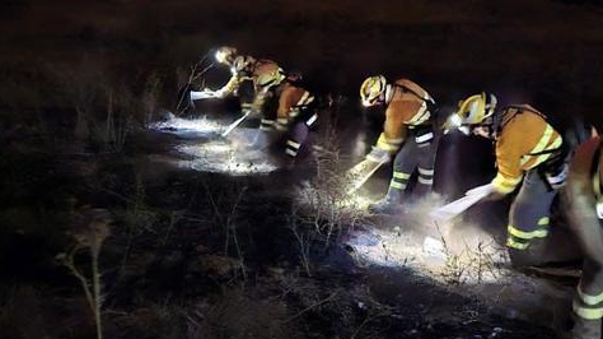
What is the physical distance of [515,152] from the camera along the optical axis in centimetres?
579

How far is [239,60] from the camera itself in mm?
9525

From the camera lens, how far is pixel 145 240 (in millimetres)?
6633

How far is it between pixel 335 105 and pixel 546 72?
4.17 metres

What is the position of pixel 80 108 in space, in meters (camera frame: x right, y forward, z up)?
(-3.30, 10.76, 0.90)

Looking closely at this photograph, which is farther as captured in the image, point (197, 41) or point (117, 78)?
point (197, 41)

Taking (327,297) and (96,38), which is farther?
(96,38)

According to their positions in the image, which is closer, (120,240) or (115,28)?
(120,240)

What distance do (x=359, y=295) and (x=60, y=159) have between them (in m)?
5.14

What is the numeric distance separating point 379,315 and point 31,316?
2454 millimetres

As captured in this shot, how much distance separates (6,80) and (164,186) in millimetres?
5277

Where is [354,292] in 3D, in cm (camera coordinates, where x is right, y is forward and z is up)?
(43, 559, -99)

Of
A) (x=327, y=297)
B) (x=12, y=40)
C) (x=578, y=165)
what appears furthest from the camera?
(x=12, y=40)

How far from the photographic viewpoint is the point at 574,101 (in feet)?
37.0

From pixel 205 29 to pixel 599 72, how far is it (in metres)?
9.34

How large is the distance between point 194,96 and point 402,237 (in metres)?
4.67

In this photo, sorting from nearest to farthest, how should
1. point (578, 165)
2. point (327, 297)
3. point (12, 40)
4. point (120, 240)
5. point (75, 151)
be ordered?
point (578, 165)
point (327, 297)
point (120, 240)
point (75, 151)
point (12, 40)

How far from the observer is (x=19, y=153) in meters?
9.30

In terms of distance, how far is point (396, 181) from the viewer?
7.52 m

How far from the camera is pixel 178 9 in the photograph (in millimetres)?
19430

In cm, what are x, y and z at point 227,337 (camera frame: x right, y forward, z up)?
(-51, 482, -115)

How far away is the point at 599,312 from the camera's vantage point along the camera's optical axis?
4042 mm

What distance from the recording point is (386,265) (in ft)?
20.2
